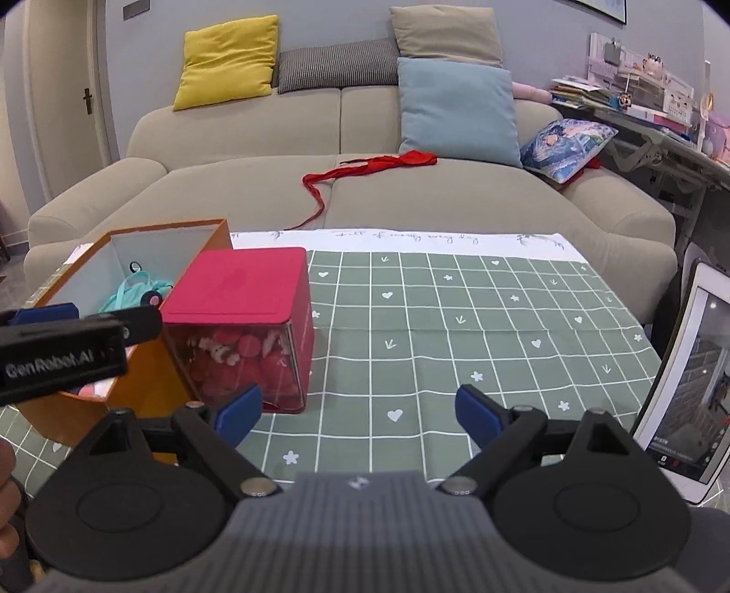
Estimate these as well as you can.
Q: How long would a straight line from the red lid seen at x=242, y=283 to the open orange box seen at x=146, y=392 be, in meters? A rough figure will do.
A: ~0.13 m
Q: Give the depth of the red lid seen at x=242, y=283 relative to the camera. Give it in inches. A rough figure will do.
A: ~11 in
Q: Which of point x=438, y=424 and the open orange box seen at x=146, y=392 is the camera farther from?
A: point x=438, y=424
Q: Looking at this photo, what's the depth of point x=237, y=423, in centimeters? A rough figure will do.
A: ~10 cm
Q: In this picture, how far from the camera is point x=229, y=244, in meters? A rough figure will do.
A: ~0.42 m
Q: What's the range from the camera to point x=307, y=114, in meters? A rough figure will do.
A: ~1.14 m
